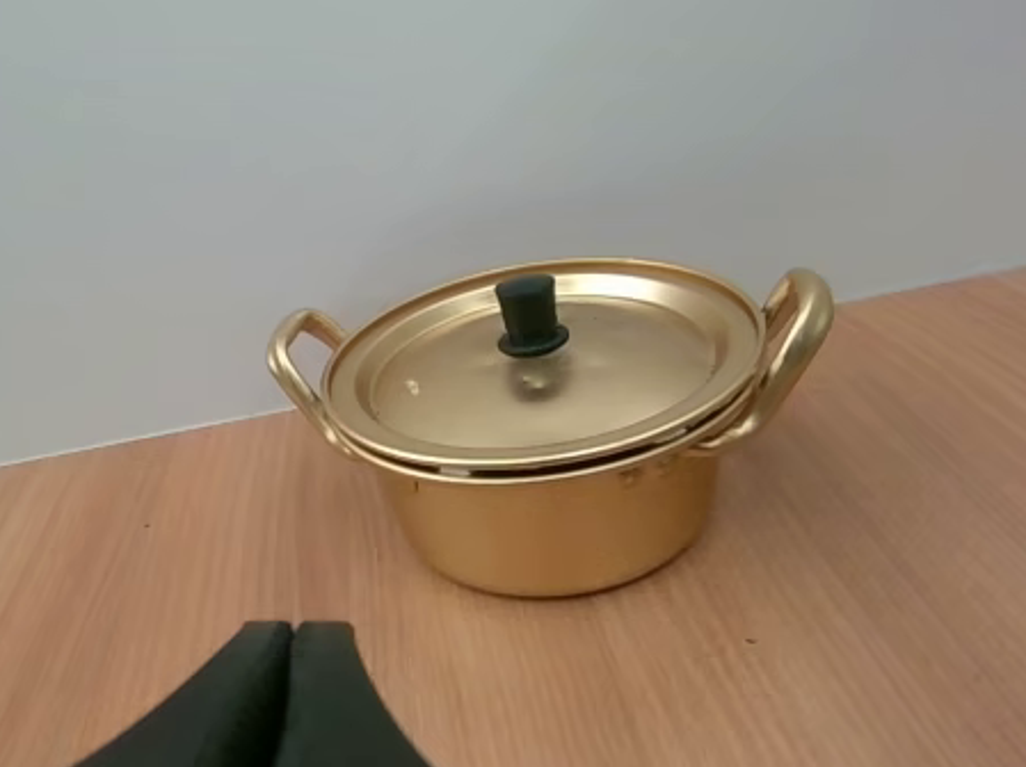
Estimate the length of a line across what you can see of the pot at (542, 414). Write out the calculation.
Physical size ≈ 12.2 cm
Edges: (538, 265), (597, 589)
Size in pixels = √((597 − 538)² + (589 − 265)²) = 329 px
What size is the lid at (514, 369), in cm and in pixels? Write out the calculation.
Physical size ≈ 16.1 cm
Edges: (325, 396), (761, 334)
Size in pixels = √((761 − 325)² + (396 − 334)²) = 440 px
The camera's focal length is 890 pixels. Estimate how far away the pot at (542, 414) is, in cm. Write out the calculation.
Depth = focal length × physical size / size in pixels = 890 × 12.2 / 329 = 33.0 cm
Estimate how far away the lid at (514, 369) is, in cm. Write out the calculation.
Depth = focal length × physical size / size in pixels = 890 × 16.1 / 440 = 32.6 cm
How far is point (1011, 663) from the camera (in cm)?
26.8
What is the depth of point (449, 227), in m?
0.46
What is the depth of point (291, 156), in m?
0.43
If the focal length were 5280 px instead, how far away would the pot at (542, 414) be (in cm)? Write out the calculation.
Depth = focal length × physical size / size in pixels = 5280 × 12.2 / 329 = 195.8 cm
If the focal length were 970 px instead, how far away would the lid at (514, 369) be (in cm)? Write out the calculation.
Depth = focal length × physical size / size in pixels = 970 × 16.1 / 440 = 35.5 cm
